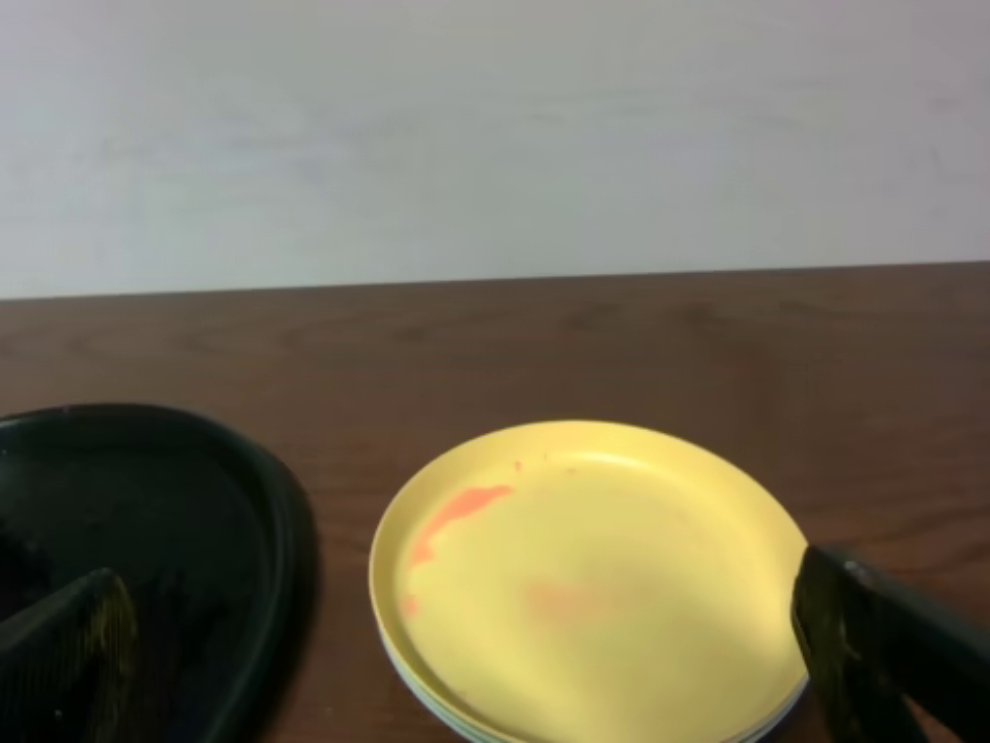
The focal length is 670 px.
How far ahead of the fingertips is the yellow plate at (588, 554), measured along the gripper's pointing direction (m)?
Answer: 0.179
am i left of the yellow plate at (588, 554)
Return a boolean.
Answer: true
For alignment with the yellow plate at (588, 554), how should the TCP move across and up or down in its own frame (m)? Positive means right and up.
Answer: 0.067, -0.139
